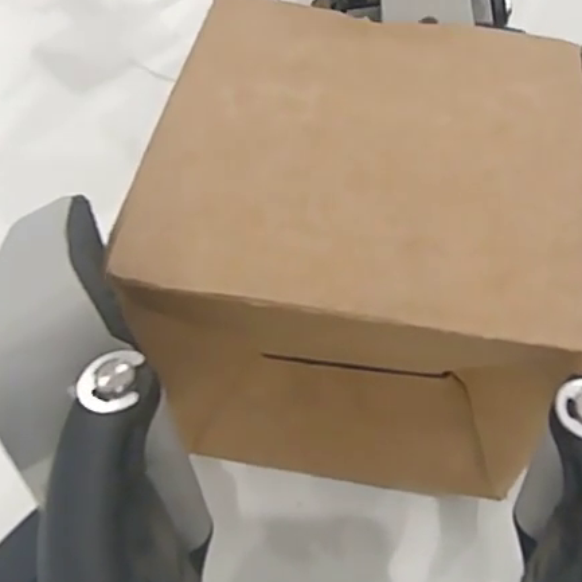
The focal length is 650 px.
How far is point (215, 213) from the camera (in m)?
0.105
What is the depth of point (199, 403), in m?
0.129
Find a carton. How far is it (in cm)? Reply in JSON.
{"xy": [368, 168], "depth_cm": 11.3}
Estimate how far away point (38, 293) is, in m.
0.093
